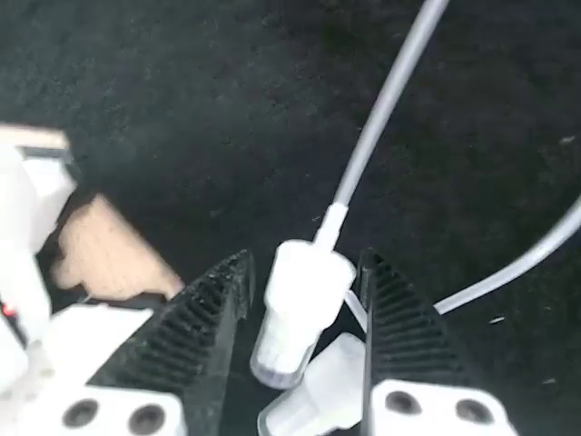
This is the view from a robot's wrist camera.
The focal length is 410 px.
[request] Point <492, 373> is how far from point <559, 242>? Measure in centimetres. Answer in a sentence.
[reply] It's about 4.6 cm.
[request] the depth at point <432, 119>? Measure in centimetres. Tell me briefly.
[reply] 11.6 cm.
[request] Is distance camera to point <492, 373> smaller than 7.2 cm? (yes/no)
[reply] No
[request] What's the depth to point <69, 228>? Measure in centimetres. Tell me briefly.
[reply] Estimated at 13.2 cm.
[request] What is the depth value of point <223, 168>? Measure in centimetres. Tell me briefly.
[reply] About 12.3 cm from the camera.
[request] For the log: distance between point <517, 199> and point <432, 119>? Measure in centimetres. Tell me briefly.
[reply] Best guess: 3.4 cm.
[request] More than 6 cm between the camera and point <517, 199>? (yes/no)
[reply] Yes
